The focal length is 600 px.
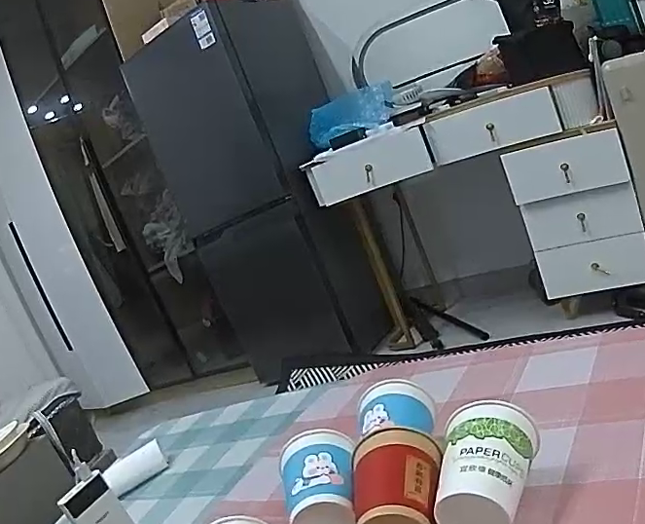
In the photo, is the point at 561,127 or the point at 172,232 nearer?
the point at 561,127

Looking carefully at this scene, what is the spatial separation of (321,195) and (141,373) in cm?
152.8

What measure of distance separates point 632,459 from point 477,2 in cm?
193.8

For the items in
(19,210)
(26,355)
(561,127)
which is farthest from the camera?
(26,355)

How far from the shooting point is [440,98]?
1.924m

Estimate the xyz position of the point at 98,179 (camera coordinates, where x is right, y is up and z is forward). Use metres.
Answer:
(-1.042, 0.432, 2.650)

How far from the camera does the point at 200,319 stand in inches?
104.40

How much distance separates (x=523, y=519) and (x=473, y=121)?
1493mm

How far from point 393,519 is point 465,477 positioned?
0.056 metres

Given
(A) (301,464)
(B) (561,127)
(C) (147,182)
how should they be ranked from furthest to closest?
(C) (147,182)
(B) (561,127)
(A) (301,464)

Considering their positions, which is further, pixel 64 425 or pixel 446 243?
pixel 446 243

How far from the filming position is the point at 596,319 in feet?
5.656

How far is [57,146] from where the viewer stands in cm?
272.5

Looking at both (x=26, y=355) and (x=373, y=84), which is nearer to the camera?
(x=373, y=84)

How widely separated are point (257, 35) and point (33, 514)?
173.1 cm

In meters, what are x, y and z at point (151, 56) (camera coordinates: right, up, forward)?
(-0.673, 0.813, 2.150)

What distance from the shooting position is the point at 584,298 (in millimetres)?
1810

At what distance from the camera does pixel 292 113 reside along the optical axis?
7.132ft

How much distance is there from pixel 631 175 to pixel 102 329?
2515 mm

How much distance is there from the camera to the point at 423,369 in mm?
702

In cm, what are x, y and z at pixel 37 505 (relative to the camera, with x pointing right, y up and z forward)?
(-63.0, -45.3, 109.5)

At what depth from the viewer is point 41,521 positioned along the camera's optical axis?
1.083 meters

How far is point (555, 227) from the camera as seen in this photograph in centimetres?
168.4
